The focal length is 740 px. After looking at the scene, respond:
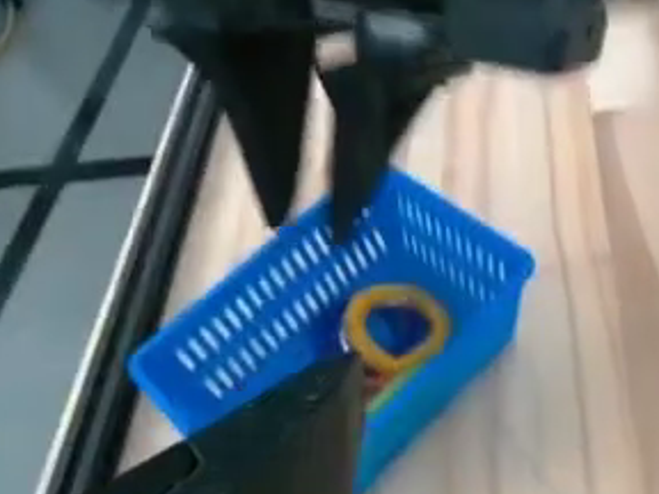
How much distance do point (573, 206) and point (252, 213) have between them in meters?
0.193

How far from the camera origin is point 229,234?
0.463m

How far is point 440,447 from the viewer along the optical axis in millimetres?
334

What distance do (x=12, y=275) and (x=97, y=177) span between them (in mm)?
301

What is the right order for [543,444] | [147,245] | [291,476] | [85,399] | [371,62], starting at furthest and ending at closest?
[147,245]
[85,399]
[543,444]
[371,62]
[291,476]

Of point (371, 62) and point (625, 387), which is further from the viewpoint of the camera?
point (625, 387)

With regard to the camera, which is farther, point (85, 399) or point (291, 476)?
point (85, 399)

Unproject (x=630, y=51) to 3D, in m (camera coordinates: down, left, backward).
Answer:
(-0.127, -0.192, -0.451)

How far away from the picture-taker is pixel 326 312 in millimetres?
397

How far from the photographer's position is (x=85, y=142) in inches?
80.59

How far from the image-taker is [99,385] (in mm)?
403

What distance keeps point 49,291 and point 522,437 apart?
1.574 metres

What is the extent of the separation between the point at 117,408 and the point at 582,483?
231 mm

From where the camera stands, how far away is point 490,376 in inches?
13.66

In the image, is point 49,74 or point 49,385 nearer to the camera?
point 49,385

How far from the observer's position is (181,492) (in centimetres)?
7.0

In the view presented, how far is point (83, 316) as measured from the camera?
166.3cm

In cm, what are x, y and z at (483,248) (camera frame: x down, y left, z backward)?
(0.0, -7.1, -33.5)

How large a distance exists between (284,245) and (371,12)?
0.167 metres

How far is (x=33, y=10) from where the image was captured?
2582 millimetres

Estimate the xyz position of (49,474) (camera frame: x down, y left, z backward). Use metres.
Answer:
(0.107, 0.128, -0.379)

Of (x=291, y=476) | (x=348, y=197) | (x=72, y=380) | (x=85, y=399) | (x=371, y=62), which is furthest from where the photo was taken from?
(x=72, y=380)

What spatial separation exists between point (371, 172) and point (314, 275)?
0.143 meters
